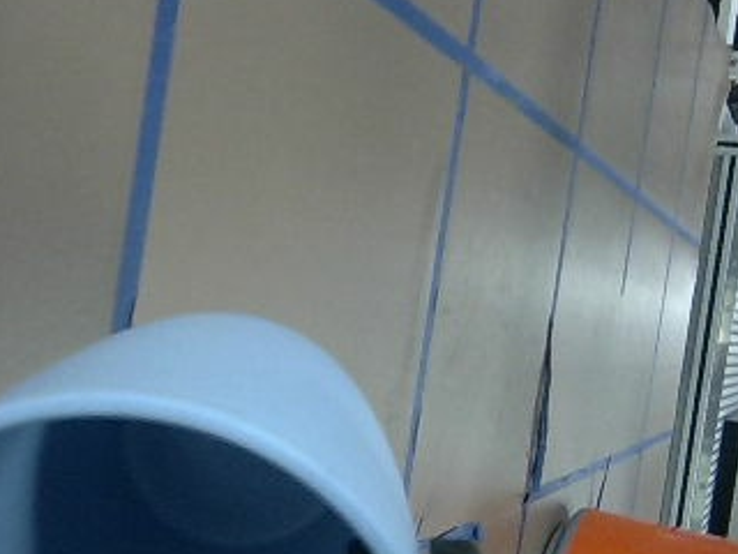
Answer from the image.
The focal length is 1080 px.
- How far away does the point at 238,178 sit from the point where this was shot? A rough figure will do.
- 34 cm
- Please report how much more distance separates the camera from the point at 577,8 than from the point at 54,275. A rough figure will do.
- 41 cm
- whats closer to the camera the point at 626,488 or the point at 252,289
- The point at 252,289
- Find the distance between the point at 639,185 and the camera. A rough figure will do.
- 94 cm
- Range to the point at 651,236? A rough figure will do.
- 104 cm
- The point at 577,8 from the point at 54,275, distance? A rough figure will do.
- 49 cm
